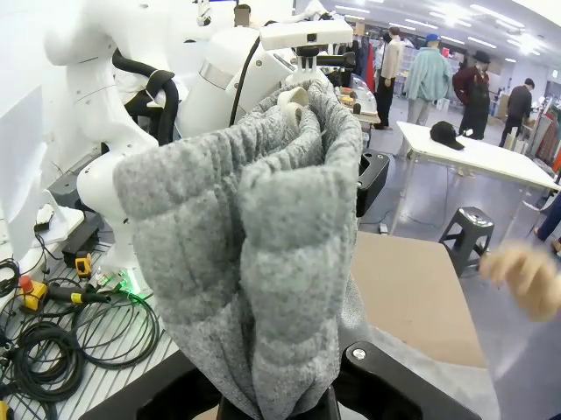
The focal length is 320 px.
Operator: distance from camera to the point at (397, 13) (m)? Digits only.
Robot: 5.23
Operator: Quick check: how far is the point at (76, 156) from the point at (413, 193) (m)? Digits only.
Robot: 3.65
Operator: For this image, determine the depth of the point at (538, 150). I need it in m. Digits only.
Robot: 3.68
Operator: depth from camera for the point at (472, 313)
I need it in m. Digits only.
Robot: 1.75
